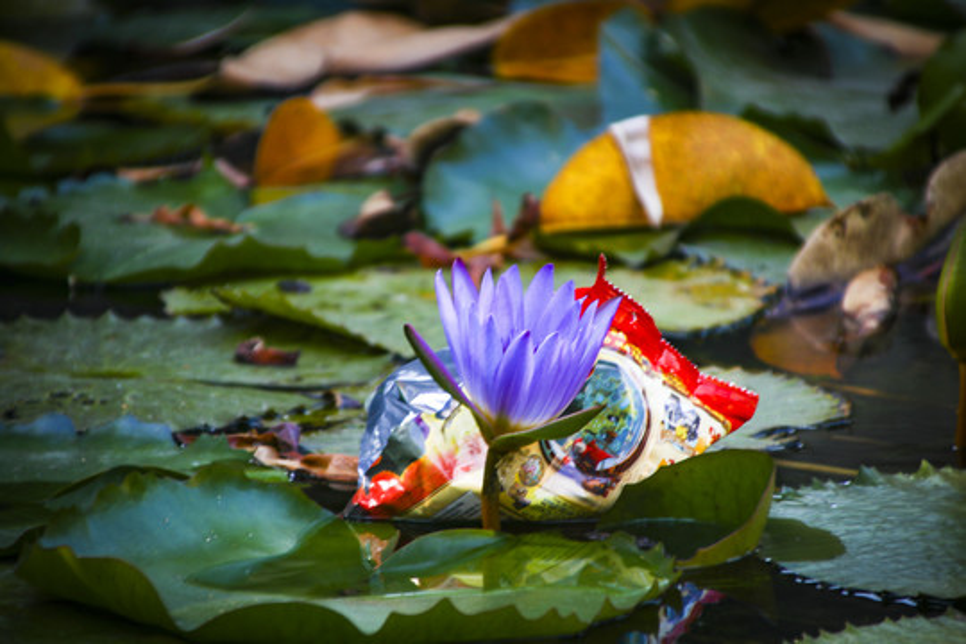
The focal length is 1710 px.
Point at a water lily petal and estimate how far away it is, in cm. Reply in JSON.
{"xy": [489, 365], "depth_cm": 55.7}
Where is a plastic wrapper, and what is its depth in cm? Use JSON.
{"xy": [548, 473], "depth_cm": 59.6}
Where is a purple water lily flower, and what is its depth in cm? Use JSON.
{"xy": [516, 360], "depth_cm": 55.0}
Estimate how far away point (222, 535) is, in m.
0.565
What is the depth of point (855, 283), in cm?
85.1
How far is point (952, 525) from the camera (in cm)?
58.3
